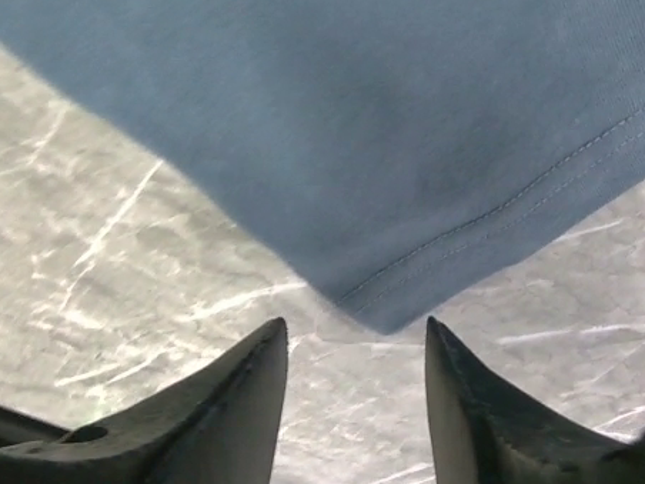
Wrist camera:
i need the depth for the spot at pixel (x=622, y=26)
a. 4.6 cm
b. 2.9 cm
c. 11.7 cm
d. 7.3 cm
c

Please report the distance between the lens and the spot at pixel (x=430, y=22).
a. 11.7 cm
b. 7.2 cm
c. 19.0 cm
a

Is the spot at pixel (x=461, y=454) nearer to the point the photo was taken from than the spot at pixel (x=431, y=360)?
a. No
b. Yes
b

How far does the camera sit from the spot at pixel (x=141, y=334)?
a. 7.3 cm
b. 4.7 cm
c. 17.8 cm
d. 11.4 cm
c

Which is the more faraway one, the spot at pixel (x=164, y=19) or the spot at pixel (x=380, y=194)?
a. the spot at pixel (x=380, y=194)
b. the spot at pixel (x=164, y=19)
a

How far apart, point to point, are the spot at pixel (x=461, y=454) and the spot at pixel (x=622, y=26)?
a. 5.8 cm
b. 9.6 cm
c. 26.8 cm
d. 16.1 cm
b

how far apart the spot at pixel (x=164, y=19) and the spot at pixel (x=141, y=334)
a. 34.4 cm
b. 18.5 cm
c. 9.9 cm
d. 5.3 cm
c

